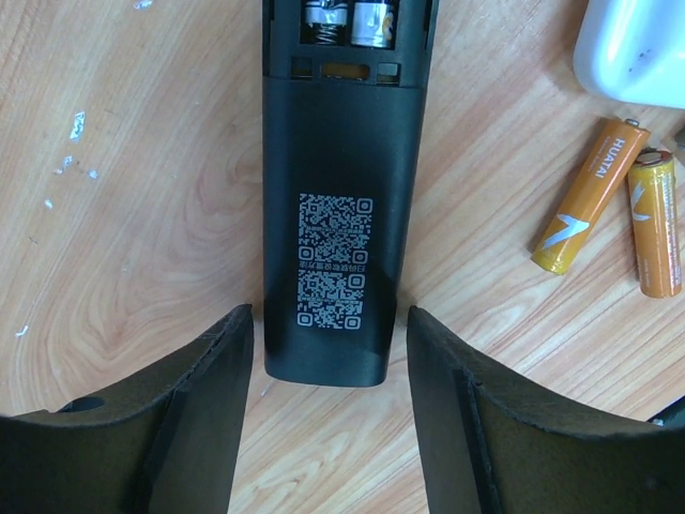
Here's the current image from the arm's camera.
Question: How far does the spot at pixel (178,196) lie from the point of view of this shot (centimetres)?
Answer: 13.4 centimetres.

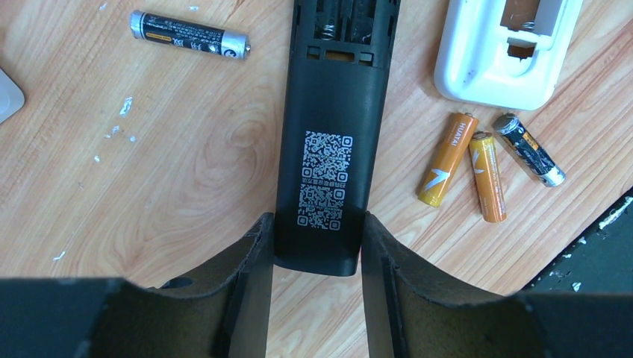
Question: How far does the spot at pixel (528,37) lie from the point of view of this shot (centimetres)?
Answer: 11.8 centimetres.

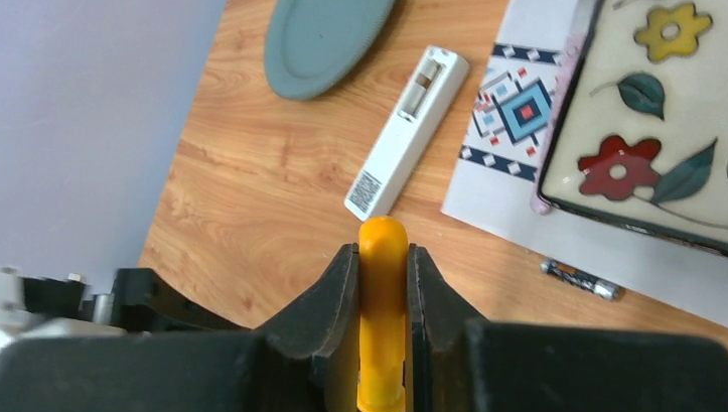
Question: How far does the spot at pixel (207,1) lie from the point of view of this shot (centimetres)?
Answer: 74.2 centimetres.

